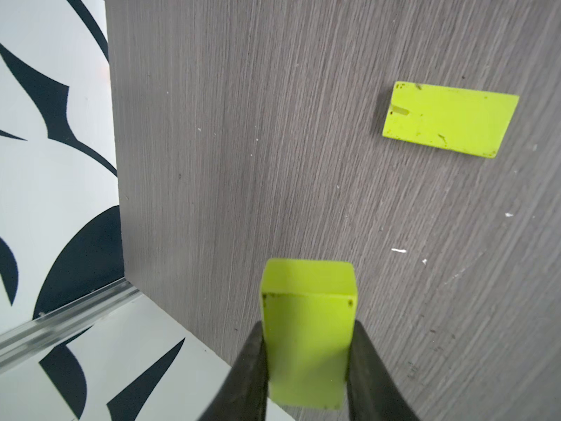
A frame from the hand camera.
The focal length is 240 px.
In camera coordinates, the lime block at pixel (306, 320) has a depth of 75mm.
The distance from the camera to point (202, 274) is 318mm.
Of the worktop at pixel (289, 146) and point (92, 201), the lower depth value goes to the worktop at pixel (289, 146).
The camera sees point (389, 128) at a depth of 138mm.
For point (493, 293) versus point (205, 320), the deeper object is point (205, 320).
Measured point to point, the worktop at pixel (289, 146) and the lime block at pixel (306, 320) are 148mm apart.
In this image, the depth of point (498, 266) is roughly 136mm.
